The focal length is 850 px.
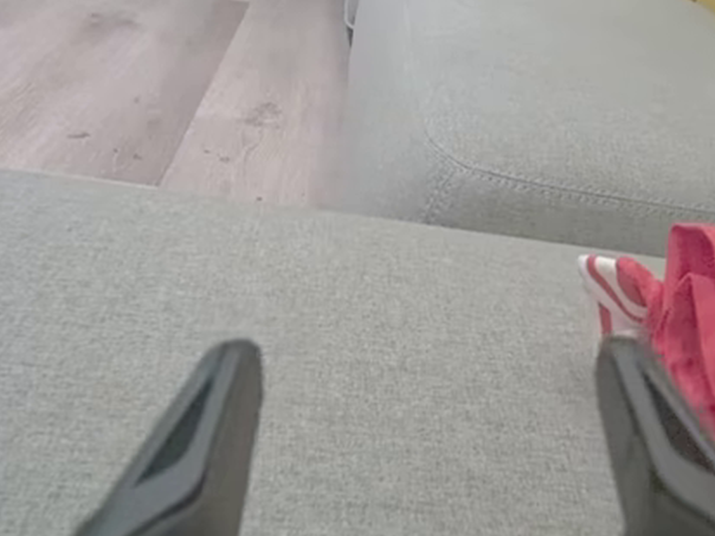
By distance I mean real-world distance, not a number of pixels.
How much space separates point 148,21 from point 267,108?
54.5 centimetres

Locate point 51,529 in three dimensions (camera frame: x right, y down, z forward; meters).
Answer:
(-0.071, 0.062, 0.200)

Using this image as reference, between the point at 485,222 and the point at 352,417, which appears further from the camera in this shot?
the point at 485,222

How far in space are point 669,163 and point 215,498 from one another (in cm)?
59.3

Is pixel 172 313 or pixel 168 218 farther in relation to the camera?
pixel 168 218

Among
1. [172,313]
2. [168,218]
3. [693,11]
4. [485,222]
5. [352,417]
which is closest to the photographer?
[352,417]

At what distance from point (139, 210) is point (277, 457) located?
0.181 meters

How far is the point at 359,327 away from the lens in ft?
0.968

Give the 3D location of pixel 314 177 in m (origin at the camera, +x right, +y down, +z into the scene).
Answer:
(-0.066, -0.143, 1.348)

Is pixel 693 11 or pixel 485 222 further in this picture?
pixel 693 11

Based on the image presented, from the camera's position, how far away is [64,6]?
193.9 cm

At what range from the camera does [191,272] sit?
321 mm

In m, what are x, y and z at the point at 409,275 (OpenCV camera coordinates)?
(0.022, 0.003, 0.345)

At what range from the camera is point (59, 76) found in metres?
1.543

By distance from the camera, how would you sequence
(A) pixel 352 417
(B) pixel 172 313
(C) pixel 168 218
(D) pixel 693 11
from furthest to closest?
1. (D) pixel 693 11
2. (C) pixel 168 218
3. (B) pixel 172 313
4. (A) pixel 352 417

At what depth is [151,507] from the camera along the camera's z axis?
0.263 ft

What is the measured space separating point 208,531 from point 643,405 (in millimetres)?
47

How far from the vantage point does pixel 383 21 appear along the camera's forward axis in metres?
1.044

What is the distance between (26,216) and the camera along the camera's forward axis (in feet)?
1.152

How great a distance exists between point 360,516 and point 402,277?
0.139m

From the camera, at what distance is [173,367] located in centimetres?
26.1

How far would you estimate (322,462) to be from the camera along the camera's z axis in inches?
9.10

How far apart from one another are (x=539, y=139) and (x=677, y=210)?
112 mm
